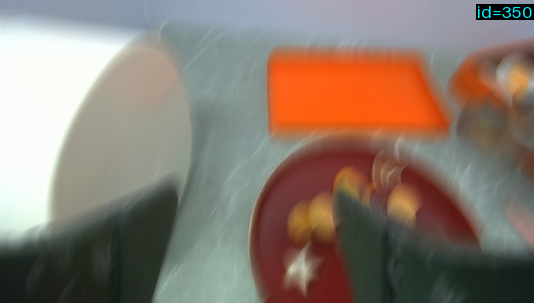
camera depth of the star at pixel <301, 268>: 33.3 cm
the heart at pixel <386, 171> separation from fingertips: 32.6 cm
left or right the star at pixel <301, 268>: right
